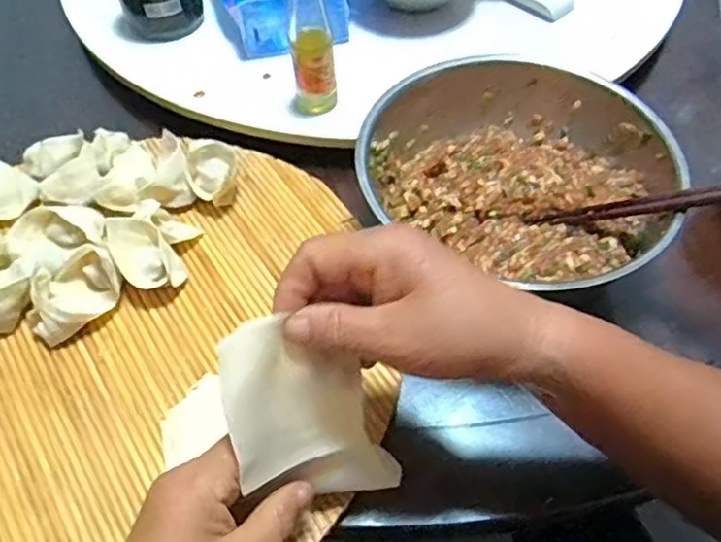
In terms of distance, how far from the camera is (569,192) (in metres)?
0.467

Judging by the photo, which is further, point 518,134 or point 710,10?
point 710,10

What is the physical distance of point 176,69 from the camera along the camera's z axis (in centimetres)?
59.0

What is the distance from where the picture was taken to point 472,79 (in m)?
0.504

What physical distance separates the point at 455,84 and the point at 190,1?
276 mm

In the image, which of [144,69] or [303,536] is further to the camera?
[144,69]

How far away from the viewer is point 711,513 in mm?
311

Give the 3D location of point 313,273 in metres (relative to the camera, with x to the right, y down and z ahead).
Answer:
(-0.021, 0.002, 0.289)

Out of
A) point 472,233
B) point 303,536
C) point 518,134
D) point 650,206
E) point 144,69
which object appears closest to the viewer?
point 303,536

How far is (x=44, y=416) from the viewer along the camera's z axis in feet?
1.318

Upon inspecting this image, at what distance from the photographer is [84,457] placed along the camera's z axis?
15.17 inches

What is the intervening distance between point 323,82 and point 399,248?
287mm

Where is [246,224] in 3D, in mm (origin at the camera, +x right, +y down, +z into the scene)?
(-87, -35, 492)

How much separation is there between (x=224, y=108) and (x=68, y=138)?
5.03 inches

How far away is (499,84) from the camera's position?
508mm

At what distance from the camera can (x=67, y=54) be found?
26.51 inches

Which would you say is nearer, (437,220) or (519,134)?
(437,220)

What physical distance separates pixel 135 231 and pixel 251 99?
0.183m

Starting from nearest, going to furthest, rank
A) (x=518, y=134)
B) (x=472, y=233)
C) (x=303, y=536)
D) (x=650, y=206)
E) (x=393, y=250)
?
1. (x=393, y=250)
2. (x=303, y=536)
3. (x=650, y=206)
4. (x=472, y=233)
5. (x=518, y=134)

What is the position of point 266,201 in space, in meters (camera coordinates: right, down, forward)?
(-0.075, -0.055, 0.509)

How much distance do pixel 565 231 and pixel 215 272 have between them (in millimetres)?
257

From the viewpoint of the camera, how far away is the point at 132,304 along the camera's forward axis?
1.467 feet

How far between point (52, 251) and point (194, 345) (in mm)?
126
